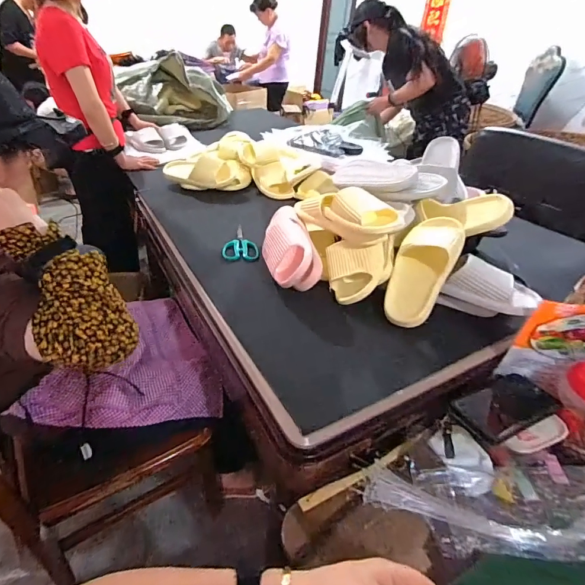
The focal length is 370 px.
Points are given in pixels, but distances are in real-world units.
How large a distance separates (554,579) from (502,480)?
109 mm

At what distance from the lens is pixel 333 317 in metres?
0.75

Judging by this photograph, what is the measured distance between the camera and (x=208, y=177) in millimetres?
1080

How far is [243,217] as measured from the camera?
98.5 cm

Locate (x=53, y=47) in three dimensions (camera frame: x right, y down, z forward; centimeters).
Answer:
(-74.0, -75.6, 97.6)

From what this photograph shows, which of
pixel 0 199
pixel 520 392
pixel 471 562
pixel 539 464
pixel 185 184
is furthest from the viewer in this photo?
pixel 185 184

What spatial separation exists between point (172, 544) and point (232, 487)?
0.712 ft

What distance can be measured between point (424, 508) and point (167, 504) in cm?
82.9

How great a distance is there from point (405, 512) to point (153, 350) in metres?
0.66

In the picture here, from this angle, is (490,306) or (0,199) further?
(490,306)

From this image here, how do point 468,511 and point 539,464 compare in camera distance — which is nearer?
point 468,511

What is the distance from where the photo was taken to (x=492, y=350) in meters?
0.73

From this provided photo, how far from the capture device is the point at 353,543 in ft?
1.82

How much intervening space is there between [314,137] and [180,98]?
2.993 feet

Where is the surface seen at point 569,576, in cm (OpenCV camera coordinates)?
(32.5, 33.6, 55.9)

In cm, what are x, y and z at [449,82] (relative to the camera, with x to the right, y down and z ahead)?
(74.7, -104.2, 184.3)

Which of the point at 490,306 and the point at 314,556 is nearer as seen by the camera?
the point at 314,556

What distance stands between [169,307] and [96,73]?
2.624 ft

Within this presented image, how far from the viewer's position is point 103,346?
1.632 feet

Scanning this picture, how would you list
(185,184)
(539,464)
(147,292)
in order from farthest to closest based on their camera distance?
1. (147,292)
2. (185,184)
3. (539,464)

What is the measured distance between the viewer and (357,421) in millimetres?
589

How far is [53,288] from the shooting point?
45.9cm

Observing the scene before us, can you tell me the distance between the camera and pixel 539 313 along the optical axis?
2.167 ft
